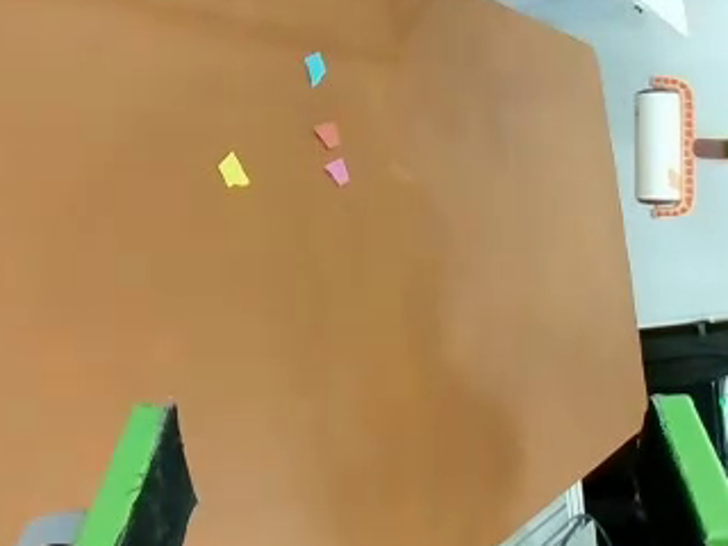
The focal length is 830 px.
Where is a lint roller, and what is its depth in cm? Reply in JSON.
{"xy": [665, 105], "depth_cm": 74.2}
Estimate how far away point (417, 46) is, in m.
0.791
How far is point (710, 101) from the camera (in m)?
1.942
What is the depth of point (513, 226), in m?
0.910
